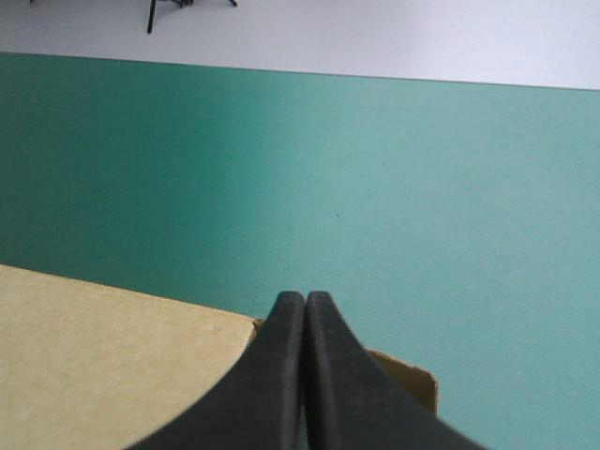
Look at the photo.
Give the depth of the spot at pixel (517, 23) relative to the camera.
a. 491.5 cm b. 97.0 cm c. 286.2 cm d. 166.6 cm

b

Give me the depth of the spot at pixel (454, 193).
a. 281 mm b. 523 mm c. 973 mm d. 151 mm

b

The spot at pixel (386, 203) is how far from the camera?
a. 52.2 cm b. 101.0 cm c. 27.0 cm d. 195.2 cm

a

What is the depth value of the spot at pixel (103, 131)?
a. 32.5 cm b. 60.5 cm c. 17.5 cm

b

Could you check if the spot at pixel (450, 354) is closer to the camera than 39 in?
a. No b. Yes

b

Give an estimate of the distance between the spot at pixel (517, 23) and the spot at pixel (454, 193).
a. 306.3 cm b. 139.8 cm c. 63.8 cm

c

